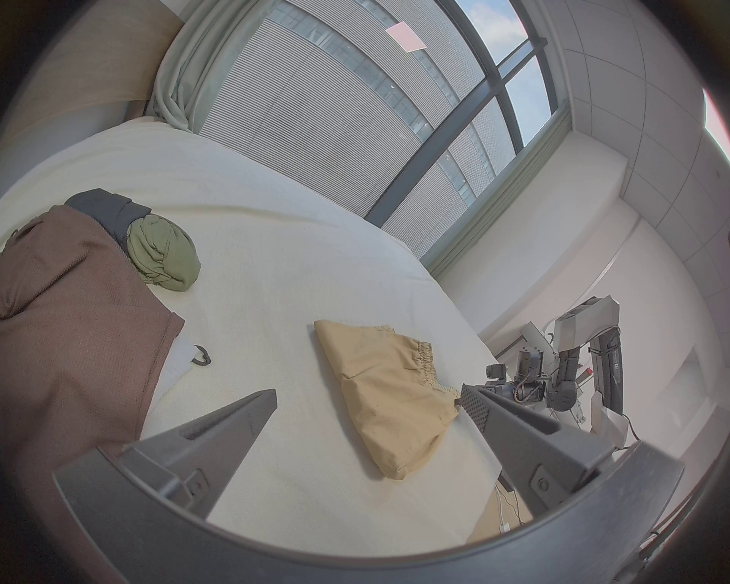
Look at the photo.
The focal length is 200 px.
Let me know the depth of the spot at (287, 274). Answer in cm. Its depth is about 37.5 cm.
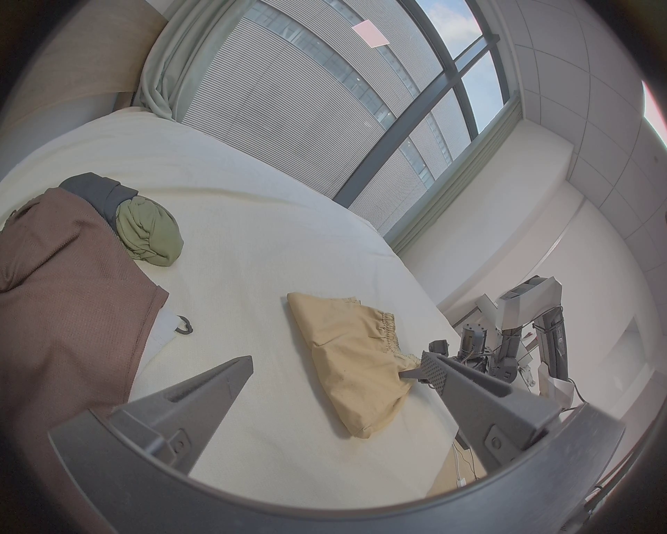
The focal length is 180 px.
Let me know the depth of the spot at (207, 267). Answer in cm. Its depth is about 25.6 cm.
